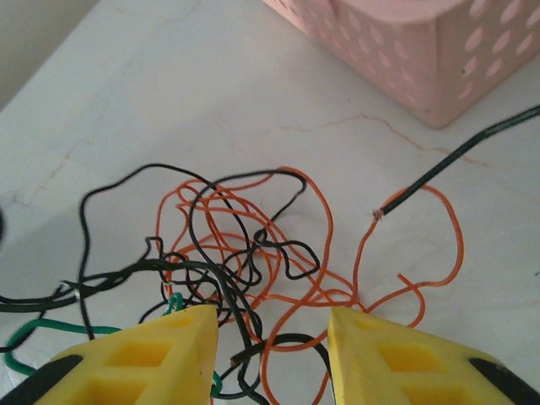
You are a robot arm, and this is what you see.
how far the pink basket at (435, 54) from gripper fingers
(Unit: cm)
=> Estimated at 10.1 cm.
